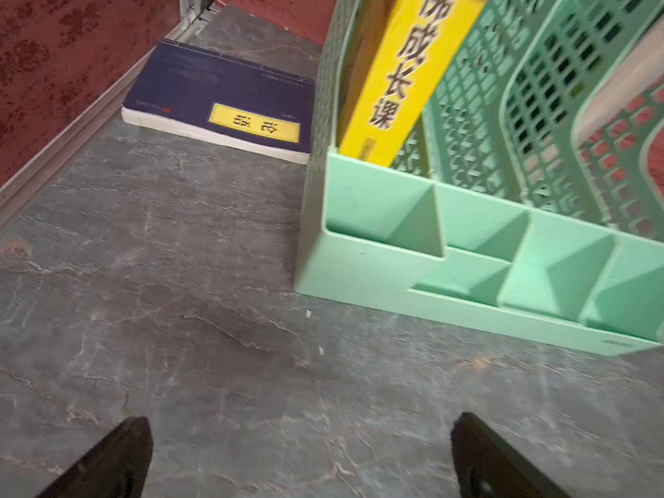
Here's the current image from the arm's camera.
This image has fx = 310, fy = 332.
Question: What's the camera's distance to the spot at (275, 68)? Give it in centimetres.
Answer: 38

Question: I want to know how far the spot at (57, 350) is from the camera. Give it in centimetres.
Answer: 19

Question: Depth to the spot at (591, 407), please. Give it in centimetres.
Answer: 30

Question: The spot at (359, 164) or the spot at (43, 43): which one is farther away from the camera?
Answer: spot at (43, 43)

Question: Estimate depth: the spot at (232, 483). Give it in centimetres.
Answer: 19

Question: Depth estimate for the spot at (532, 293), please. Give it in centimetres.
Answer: 31

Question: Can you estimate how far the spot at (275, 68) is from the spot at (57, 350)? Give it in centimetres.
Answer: 35

